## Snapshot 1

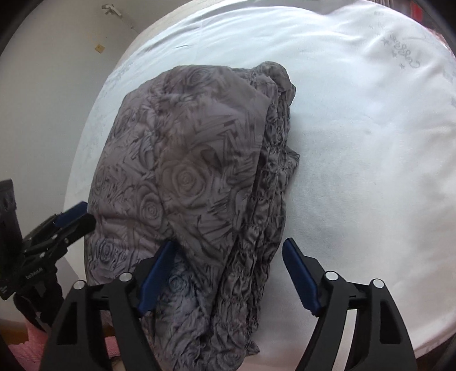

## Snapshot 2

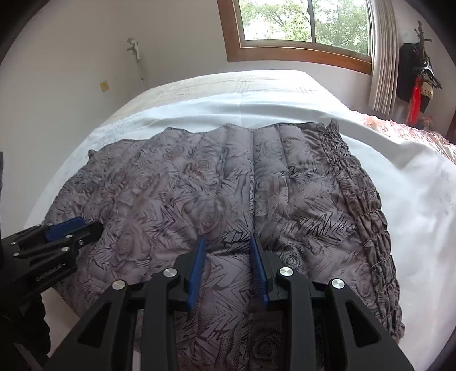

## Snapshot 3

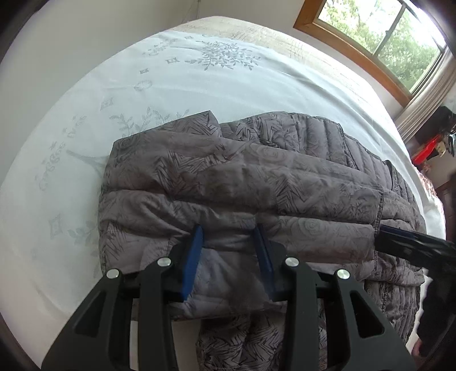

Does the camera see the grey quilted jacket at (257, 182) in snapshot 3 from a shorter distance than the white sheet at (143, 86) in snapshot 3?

Yep

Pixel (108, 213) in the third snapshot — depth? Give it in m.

0.117 meters

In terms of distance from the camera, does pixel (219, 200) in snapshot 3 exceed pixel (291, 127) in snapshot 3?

Nope

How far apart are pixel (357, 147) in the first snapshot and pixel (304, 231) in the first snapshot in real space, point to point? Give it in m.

0.110 meters

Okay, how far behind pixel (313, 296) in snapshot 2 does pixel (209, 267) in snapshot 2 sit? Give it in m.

0.053 meters

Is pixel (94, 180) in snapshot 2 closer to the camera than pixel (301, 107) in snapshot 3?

Yep

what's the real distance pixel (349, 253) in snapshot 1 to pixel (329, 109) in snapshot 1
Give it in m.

0.160 meters

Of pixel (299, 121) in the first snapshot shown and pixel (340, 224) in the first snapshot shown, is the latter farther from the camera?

Nope

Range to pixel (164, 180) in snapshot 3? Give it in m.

0.129 meters

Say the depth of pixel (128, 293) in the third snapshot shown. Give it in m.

0.060 meters

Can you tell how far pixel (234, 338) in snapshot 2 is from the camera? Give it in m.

0.076 meters

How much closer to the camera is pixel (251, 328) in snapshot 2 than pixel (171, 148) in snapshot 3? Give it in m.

0.055 meters

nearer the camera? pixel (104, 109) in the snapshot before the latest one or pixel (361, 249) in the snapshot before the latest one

Pixel (361, 249) in the snapshot before the latest one

